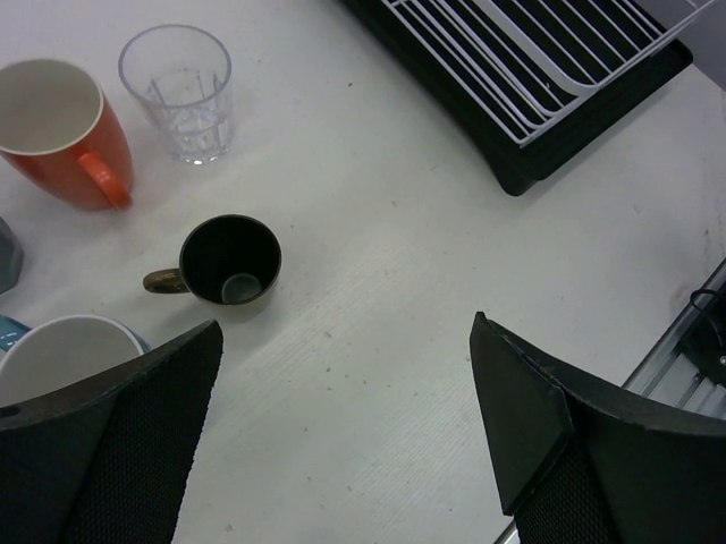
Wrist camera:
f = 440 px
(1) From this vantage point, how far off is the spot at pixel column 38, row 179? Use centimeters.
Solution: 31.8
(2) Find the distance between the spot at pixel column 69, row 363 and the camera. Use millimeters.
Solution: 268
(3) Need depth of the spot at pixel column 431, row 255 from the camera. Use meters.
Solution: 0.419
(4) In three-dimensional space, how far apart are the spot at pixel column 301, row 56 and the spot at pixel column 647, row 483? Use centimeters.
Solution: 50.1
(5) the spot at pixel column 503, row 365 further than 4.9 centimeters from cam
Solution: Yes
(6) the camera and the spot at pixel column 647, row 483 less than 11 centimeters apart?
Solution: Yes
